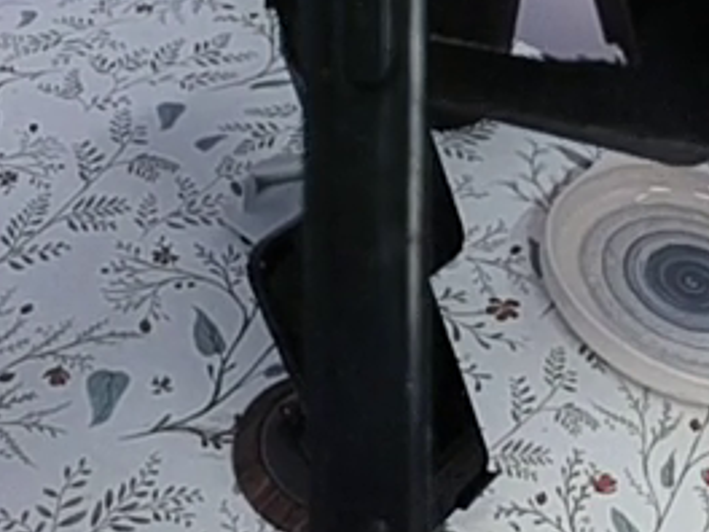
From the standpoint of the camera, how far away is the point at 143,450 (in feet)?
1.292

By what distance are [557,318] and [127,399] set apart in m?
0.225

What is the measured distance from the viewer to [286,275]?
306 mm

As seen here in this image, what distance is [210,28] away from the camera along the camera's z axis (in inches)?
25.98

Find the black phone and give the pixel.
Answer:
[455,423]

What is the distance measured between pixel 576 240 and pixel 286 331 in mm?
257

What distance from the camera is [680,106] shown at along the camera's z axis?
0.474 feet

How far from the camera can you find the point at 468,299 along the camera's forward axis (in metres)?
0.488

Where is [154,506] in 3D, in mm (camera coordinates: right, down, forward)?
(-83, 103, 374)

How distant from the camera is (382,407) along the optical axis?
2.51 inches

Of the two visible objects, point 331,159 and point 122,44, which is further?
point 122,44

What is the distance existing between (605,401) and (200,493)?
0.659ft

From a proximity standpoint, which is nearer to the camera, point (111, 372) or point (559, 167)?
point (111, 372)

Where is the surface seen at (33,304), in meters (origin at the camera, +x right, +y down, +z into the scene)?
(-0.161, 0.023, 0.444)

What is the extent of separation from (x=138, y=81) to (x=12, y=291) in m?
0.205

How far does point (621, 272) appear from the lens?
0.500m

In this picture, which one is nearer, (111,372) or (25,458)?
(25,458)

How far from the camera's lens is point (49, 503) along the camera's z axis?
1.203ft
